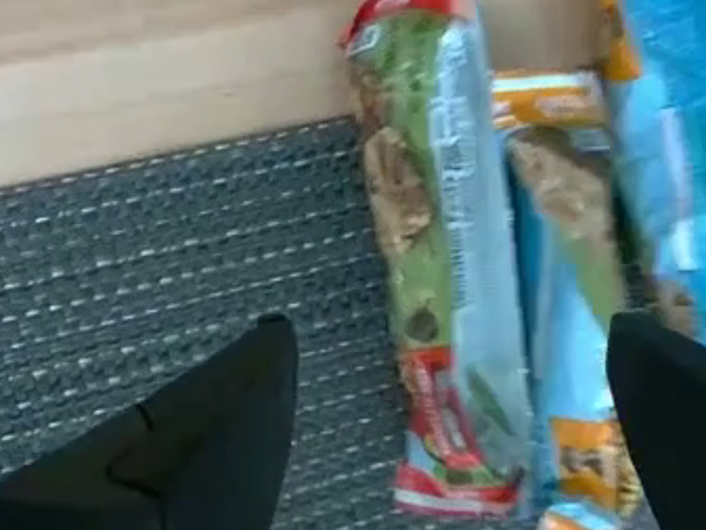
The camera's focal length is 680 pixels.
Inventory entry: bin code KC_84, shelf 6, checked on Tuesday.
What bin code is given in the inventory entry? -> The bin code is KC_84.
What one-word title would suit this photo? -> Snacks
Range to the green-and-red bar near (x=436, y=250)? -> approx. 15.5 centimeters
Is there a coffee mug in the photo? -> No, there is no coffee mug in the photo.
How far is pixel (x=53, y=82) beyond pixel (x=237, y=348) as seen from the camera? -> approx. 7.2 centimeters
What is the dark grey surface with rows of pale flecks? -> It is a woven mat or piece of fabric.
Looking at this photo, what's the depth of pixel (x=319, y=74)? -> approx. 17.4 centimeters
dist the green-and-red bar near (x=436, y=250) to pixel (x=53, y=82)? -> approx. 9.9 centimeters
